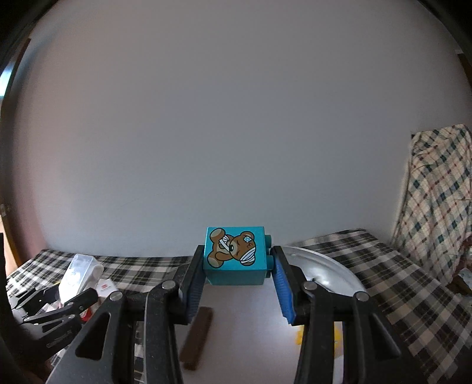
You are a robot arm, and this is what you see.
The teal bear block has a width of 4 centimetres.
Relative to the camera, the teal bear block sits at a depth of 10 centimetres.
